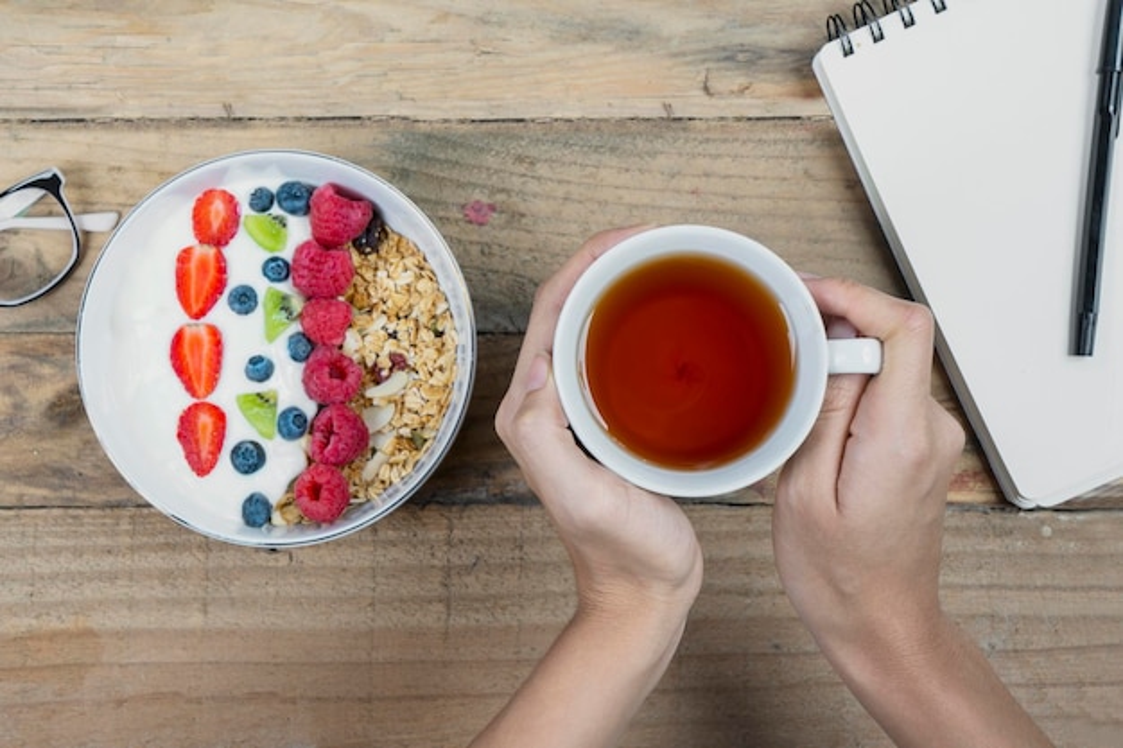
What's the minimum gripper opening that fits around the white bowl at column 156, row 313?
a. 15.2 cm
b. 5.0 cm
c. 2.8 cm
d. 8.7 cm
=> a. 15.2 cm
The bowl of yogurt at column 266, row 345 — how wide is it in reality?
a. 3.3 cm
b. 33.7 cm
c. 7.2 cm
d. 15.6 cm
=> d. 15.6 cm
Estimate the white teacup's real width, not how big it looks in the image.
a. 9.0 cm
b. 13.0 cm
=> a. 9.0 cm
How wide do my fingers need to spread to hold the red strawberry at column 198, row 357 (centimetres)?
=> 1.9 cm
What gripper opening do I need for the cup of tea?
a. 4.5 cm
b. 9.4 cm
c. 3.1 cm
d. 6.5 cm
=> b. 9.4 cm
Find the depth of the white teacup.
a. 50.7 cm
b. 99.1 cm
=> a. 50.7 cm
